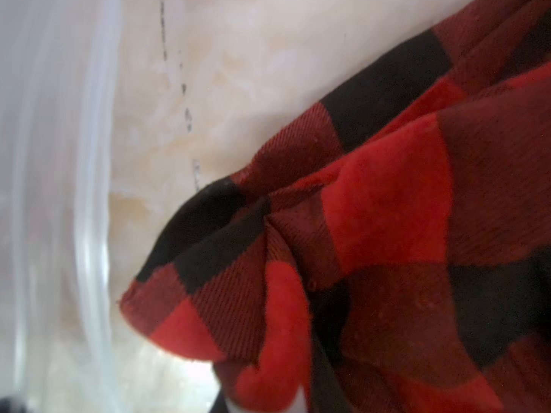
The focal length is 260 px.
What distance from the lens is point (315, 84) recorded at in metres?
0.100

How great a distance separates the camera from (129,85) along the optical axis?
11.3 cm

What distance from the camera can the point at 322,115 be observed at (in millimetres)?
92

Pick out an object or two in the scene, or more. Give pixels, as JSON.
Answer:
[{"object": "cloth", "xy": [382, 212]}]

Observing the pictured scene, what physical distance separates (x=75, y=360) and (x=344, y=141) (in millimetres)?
166

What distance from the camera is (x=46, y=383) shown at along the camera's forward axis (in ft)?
0.454

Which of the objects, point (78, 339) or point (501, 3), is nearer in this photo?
point (501, 3)

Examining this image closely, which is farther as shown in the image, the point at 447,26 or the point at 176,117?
the point at 176,117

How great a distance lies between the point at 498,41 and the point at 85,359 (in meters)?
0.215

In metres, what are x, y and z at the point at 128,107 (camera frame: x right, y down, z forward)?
(-0.066, -0.042, 0.114)

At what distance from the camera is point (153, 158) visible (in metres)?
0.115

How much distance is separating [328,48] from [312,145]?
0.037 metres

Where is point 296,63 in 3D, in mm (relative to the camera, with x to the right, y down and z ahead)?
(8, -53, 100)

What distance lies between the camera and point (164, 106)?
0.365 ft

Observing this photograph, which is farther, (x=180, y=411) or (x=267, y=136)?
(x=180, y=411)

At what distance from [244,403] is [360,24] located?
11.8 centimetres

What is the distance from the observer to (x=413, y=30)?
9.2 centimetres

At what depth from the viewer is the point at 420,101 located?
85mm
